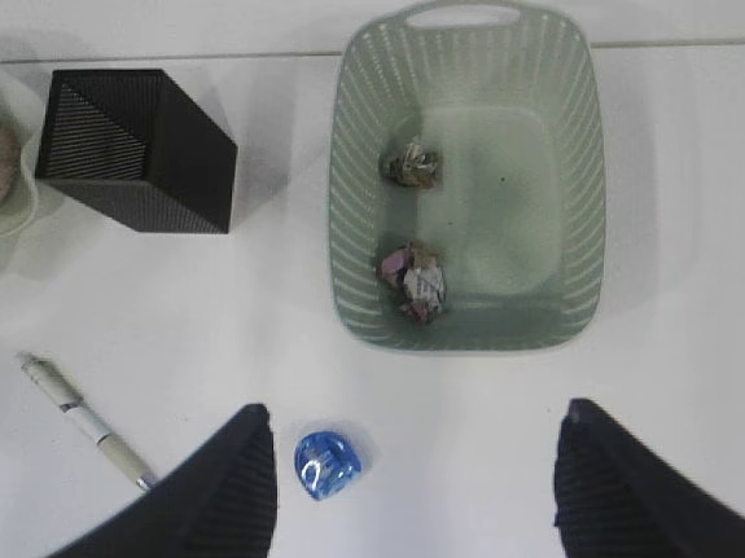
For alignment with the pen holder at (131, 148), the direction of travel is left.
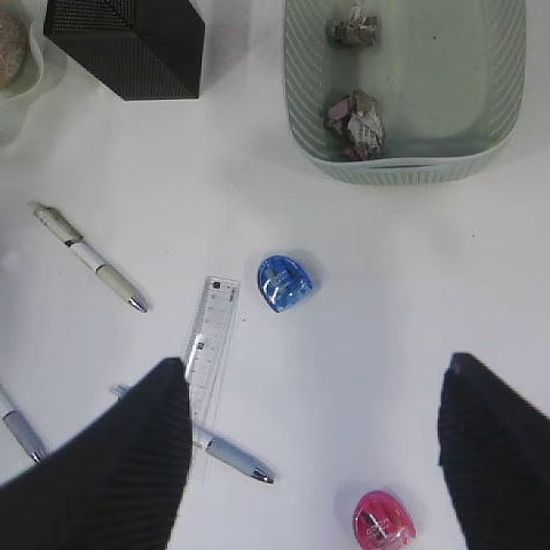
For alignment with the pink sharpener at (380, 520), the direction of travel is right.
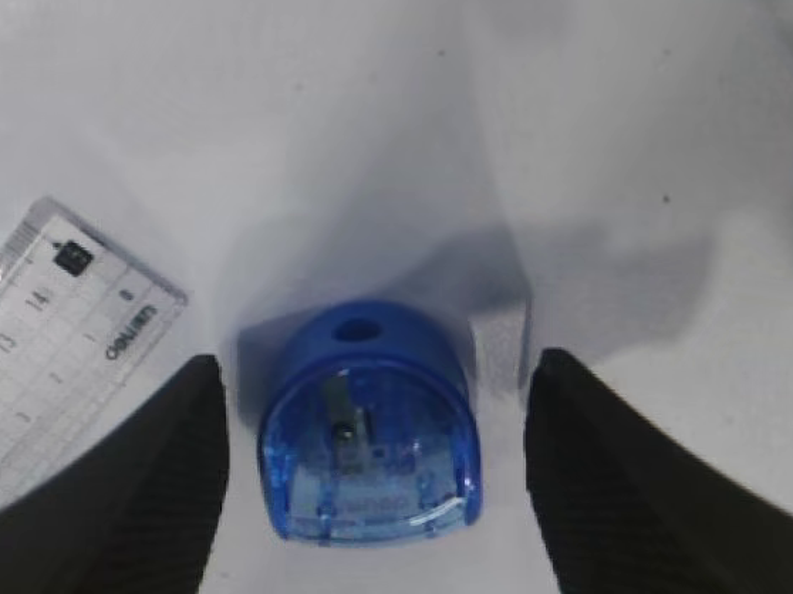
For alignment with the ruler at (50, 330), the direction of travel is left.
